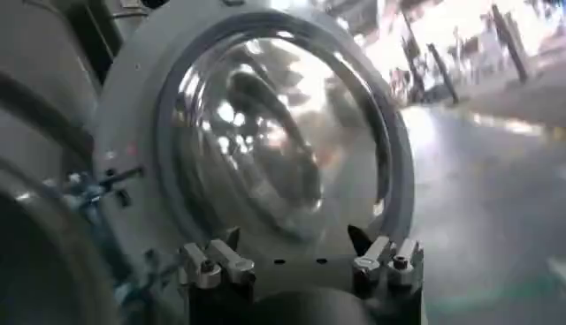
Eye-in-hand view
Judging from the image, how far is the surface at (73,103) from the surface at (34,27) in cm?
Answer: 9.7 centimeters.
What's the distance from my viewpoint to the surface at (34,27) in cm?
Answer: 33.9 centimeters.
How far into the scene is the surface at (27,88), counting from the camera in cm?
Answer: 30.3 centimeters.
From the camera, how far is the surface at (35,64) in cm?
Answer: 32.2 centimeters.
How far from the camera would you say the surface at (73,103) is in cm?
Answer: 34.4 centimeters.
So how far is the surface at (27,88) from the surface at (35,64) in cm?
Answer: 3.8 centimeters.
